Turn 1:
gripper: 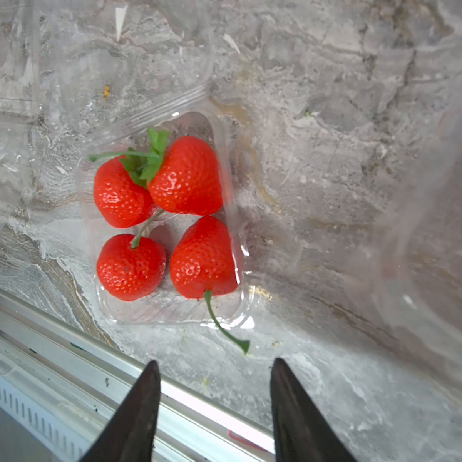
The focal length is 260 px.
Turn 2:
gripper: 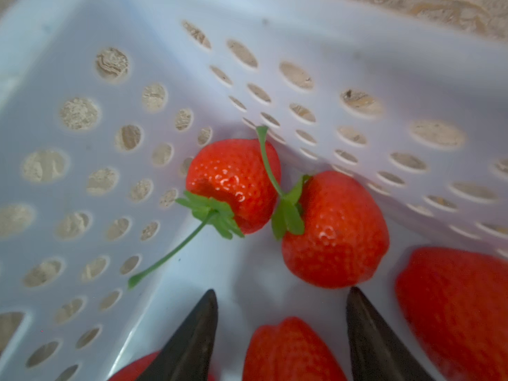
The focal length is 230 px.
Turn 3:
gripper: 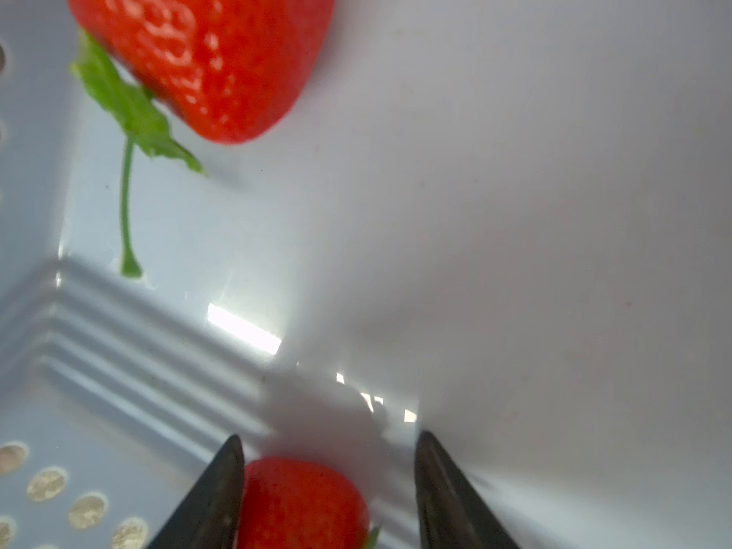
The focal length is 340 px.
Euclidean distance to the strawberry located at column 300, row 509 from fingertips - 15 mm
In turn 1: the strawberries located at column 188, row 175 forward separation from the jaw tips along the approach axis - 57 mm
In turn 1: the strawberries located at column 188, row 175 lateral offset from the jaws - left by 15 mm
